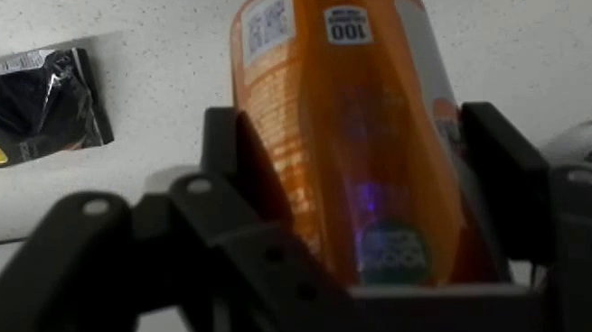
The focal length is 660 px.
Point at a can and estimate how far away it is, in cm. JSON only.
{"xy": [344, 69], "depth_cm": 14.0}
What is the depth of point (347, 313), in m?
0.084
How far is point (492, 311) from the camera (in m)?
0.094
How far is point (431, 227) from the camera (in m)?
0.120
